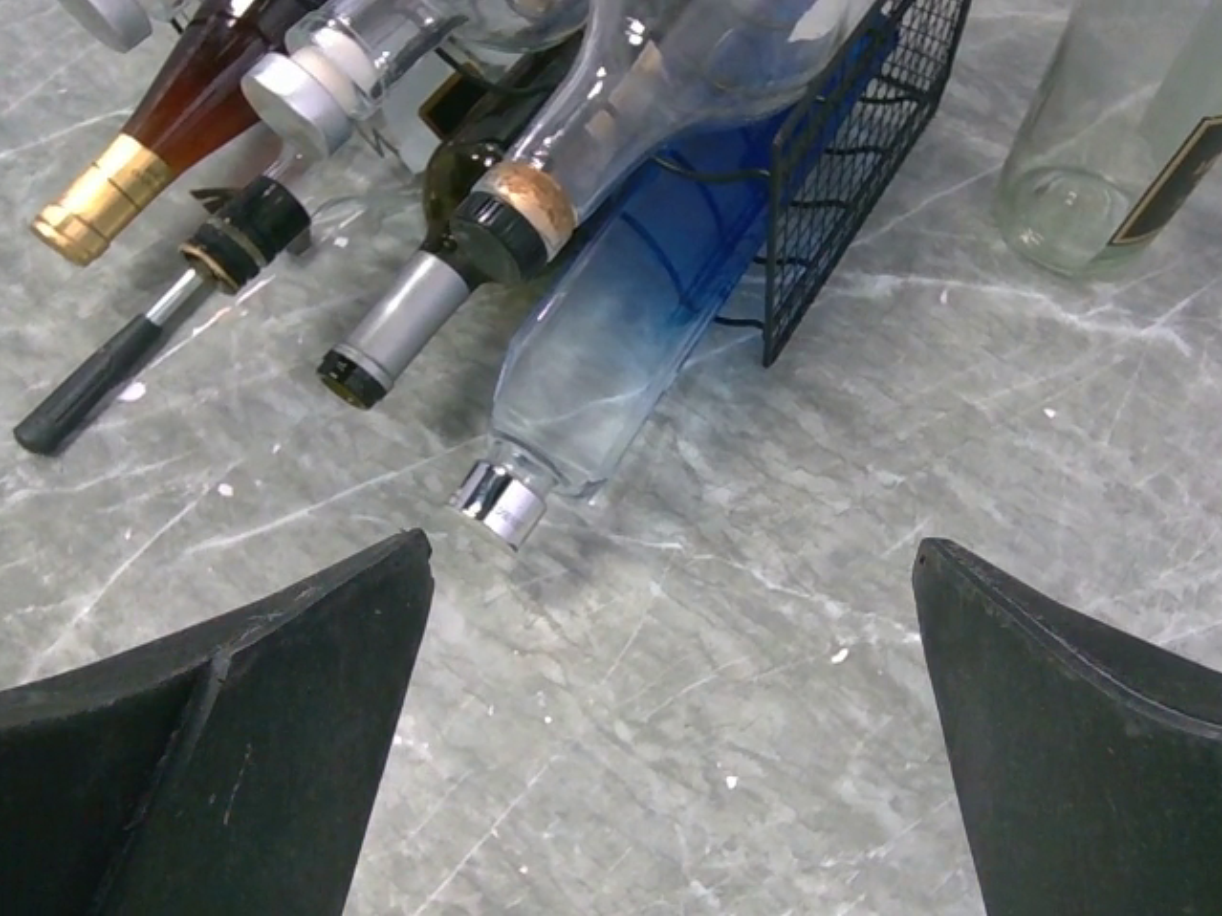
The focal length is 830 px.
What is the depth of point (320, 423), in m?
0.40
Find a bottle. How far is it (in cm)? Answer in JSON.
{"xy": [1165, 65], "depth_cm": 30.6}
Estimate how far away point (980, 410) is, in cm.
39.1
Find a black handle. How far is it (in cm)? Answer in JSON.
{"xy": [79, 398], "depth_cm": 39.7}
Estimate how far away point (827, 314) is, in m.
0.41
